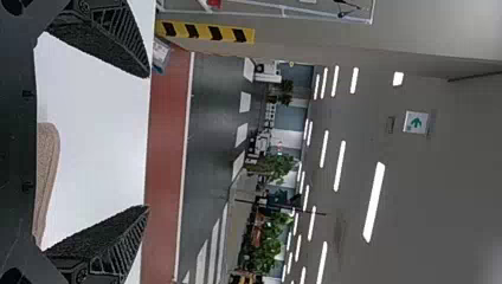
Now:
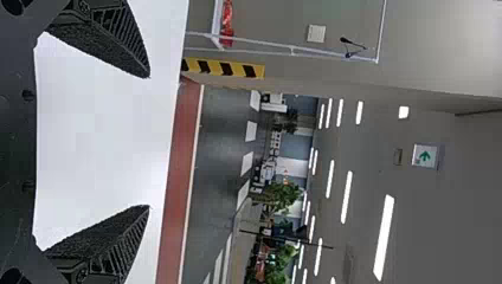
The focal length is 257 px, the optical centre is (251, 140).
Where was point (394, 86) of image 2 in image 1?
[389, 50]
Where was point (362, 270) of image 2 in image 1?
[353, 233]
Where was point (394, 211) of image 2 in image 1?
[385, 177]
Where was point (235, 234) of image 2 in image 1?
[230, 204]
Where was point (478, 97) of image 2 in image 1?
[473, 60]
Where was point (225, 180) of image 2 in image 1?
[220, 152]
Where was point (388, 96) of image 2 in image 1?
[384, 61]
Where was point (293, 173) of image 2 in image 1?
[288, 144]
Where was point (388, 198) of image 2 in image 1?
[380, 165]
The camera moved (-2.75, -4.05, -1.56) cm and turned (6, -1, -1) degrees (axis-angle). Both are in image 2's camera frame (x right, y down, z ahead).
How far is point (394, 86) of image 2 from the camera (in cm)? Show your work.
Match in image 1: (389, 50)
Lens distortion: small
Corrected for the turn = (389, 50) rotated by (-6, 1, 1) degrees = (392, 81)
Shift in y = 81 − 86 = -5 px, too small to triangulate
Depth by eye ≈ 185.6 cm
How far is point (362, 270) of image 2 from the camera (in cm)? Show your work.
Match in image 1: (353, 233)
Lens distortion: small
Corrected for the turn = (353, 233) rotated by (-6, 1, 1) degrees = (361, 268)
Shift in y = 268 − 270 = -2 px, too small to triangulate
Depth by eye ≈ 445.5 cm
